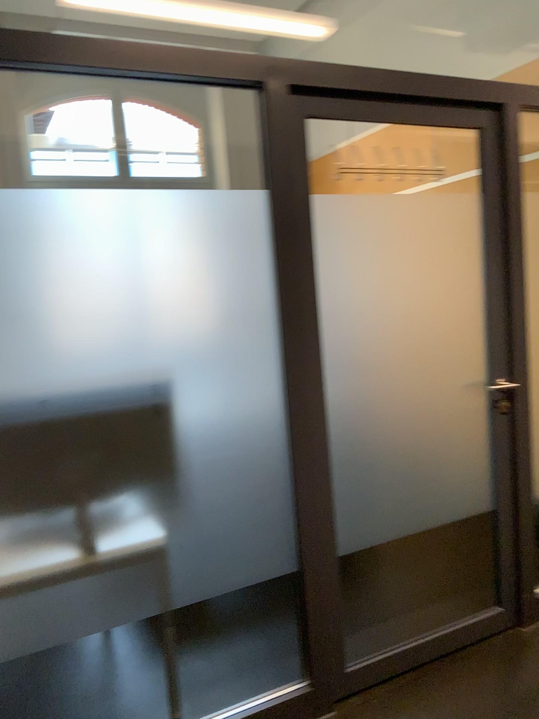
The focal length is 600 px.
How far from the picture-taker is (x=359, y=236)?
2023mm

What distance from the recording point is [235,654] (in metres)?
2.36

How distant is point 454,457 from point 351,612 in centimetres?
87

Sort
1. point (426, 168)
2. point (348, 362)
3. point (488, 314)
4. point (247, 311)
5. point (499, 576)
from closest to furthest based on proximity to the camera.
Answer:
point (247, 311)
point (348, 362)
point (488, 314)
point (499, 576)
point (426, 168)

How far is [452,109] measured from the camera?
2.13 m

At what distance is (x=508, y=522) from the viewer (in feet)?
7.86

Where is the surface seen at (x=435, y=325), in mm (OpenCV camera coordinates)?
(608, -117, 2211)

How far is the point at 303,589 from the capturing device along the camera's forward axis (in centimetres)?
207

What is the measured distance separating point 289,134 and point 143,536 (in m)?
1.28

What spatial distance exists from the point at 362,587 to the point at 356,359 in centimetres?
133

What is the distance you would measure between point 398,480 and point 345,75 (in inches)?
54.7

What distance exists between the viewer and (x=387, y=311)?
2.10 meters

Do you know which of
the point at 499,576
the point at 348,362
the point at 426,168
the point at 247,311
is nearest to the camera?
the point at 247,311

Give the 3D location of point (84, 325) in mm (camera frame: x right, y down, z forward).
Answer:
(-508, -86, 1630)

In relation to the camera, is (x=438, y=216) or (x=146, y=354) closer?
(x=146, y=354)

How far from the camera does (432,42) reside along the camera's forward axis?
13.0 ft

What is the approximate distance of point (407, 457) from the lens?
218 cm

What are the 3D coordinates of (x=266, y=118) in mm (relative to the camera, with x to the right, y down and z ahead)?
(-12, -719, 1798)

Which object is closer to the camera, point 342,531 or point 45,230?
point 45,230

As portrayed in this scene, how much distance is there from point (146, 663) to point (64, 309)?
59.6 inches

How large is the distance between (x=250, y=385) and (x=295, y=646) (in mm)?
1205

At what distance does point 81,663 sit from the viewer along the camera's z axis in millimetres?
2359

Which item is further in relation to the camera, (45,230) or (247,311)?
(247,311)
